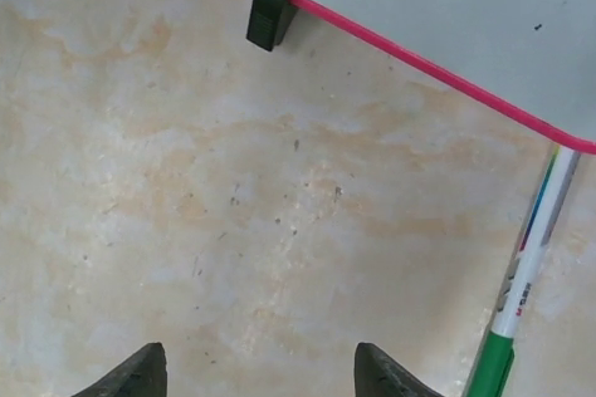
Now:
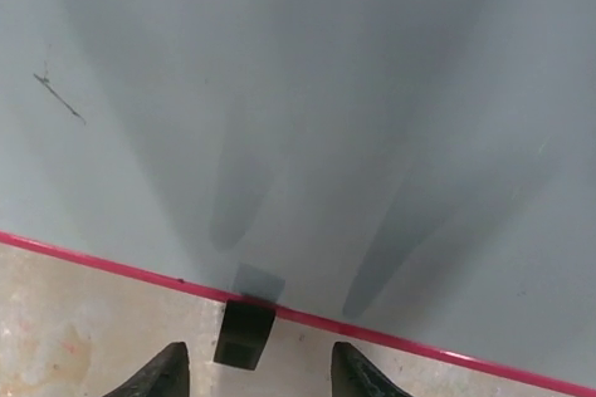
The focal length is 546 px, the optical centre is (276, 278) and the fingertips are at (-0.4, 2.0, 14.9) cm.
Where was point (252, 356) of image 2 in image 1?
[271, 39]
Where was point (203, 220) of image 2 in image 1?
out of view
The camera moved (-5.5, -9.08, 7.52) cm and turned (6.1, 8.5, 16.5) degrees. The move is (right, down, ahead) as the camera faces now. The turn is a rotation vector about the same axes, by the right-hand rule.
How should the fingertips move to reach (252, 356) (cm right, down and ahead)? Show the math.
In image 1: (271, 39)
Lens distortion: small
With the camera's turn undone = (271, 39) rotated by (-6.1, -8.5, -16.5) degrees = (133, 123)
Shift in y = 123 − 356 = -233 px
Pixels from centre = 123 − 278 = -155 px
Depth = (focal length × move down − pixels from centre × move ahead) ÷ shift = (546 × (-9.08) − (-155) × 7.52) ÷ (-233) = (-4957.68 − (-1165.6)) ÷ (-233) = -3792.08 ÷ (-233) = 16.3 cm
Right of the camera = (x − centre x) × depth ÷ focal length = (252 − 276) × 16.3 ÷ 546 = -0.7 cm
Down from the camera = (y − centre y) × depth ÷ focal length = (356 − 278) × 16.3 ÷ 546 = 2.3 cm
Offset = (right, down, depth) − fingertips = (-0.7, 2.3, 16.3) − (-0.4, 2.0, 14.9) = (-0.3, 0.3, 1.4) cm
Would the fingertips close on that exact spot? maybe
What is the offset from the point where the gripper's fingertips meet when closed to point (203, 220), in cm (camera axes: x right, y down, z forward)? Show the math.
In image 1: out of view, so can't triangulate
Estimated depth ≈ 13.4 cm
Right of the camera = (x − centre x) × depth ÷ focal length = (203 − 276) × 13.4 ÷ 546 = -1.8 cm
Down from the camera = (y − centre y) × depth ÷ focal length = (220 − 278) × 13.4 ÷ 546 = -1.4 cm
Offset = (right, down, depth) − fingertips = (-1.8, -1.4, 13.4) − (-0.4, 2.0, 14.9) = (-1.4, -3.4, -1.5) cm
Would the fingertips close on that exact spot? no
